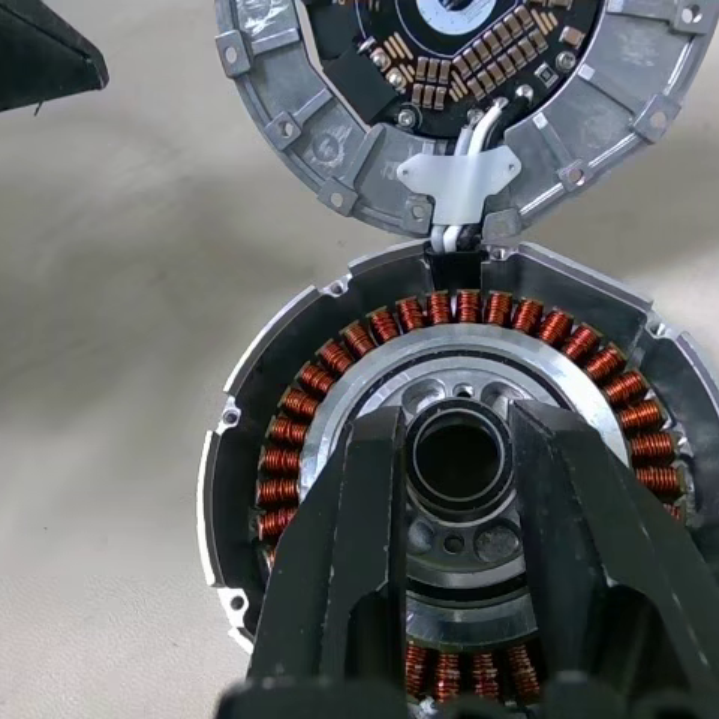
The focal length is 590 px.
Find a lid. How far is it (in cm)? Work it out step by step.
Pixel: (447, 120)
Opposite edges: (258, 125), (670, 125)
Size in pixels = 670 - 258 = 412 px
Real size ~ 8.5 cm
Distance from the camera = focal length * real size / size in pixels = 590 * 8.5 / 412 = 12.2 cm
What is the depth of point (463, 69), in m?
0.121
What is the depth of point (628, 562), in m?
0.063
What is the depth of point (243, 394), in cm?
12.5
